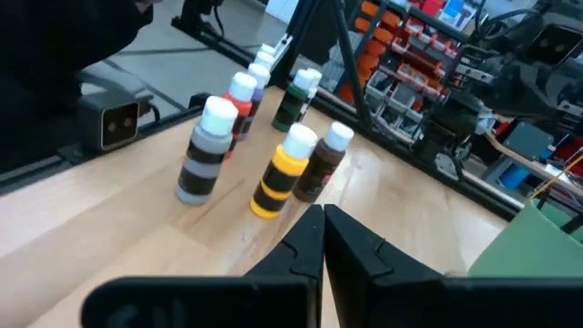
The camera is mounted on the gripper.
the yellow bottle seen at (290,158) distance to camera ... 270 mm
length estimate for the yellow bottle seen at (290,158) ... 103 mm
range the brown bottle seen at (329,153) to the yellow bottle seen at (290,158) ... 65 mm
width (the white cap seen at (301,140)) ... 25 mm
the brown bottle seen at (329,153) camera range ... 319 mm
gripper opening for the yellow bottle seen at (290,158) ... 30 mm
